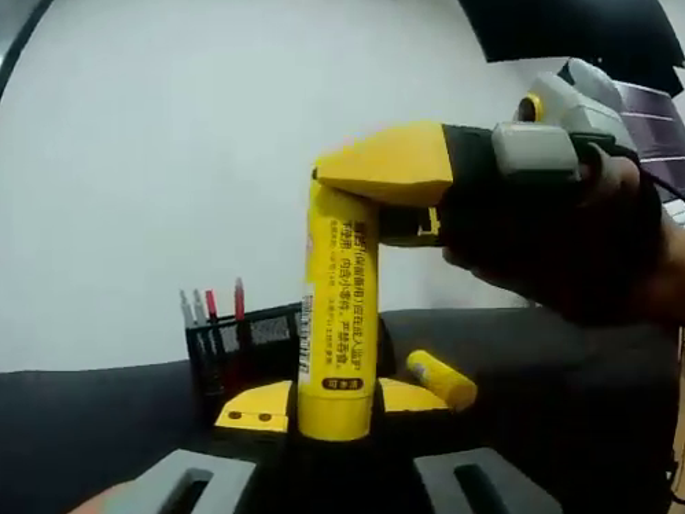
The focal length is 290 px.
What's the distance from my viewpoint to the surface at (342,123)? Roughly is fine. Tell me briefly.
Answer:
Maybe 0.80 meters.
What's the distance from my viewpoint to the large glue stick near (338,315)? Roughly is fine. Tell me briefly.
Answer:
Maybe 0.10 meters.
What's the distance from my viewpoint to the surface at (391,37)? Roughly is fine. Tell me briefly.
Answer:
Maybe 0.97 meters.
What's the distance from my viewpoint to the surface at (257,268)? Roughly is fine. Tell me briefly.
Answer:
Maybe 0.65 meters.
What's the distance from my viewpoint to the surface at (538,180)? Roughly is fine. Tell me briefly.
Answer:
Maybe 0.08 meters.
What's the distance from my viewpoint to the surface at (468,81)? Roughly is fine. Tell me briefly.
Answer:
Maybe 1.17 meters.
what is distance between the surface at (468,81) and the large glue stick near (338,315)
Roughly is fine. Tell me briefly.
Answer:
1.54 meters
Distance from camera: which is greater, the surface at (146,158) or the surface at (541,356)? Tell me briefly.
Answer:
the surface at (146,158)
